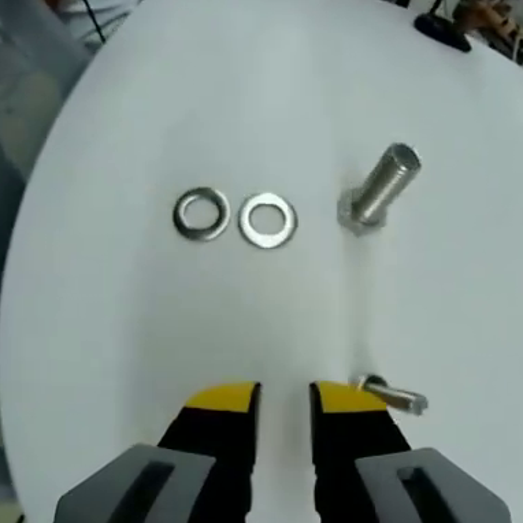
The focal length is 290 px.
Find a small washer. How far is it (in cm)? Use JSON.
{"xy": [267, 241], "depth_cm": 17.0}
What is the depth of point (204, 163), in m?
0.183
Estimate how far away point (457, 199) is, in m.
0.200
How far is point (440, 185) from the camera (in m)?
0.201
